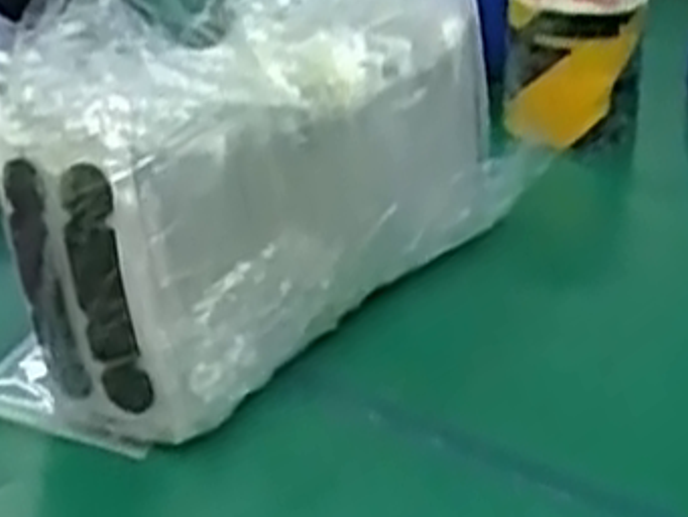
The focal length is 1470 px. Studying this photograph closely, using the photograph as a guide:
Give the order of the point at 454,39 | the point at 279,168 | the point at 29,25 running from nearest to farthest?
the point at 29,25, the point at 279,168, the point at 454,39

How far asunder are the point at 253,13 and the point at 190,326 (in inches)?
6.91

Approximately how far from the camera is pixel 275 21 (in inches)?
29.06

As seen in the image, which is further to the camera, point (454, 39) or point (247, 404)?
point (454, 39)

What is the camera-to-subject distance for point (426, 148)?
30.04 inches

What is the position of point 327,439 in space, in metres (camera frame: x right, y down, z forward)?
(-0.007, 0.084, 0.677)

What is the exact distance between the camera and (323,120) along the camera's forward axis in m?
0.69

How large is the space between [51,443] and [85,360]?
0.04m

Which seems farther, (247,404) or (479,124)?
(479,124)

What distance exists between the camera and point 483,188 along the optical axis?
2.691 ft

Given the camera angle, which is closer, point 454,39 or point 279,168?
point 279,168

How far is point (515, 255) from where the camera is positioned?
0.83 metres

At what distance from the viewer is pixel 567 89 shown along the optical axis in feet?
3.16

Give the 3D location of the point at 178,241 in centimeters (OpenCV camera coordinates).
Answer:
(-7.0, -0.7, 62.6)

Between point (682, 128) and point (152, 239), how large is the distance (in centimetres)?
57.7

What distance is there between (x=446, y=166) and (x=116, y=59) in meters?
0.21

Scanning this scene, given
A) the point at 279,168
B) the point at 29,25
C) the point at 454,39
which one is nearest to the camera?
the point at 29,25

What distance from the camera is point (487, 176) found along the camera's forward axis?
82.1cm

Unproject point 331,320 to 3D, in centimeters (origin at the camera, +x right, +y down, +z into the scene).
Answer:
(-0.6, 3.1, 73.5)

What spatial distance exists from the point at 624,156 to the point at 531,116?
99 mm

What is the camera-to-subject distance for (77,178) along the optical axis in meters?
0.61

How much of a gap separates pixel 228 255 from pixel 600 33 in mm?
400

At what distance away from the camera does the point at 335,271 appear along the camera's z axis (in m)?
0.72
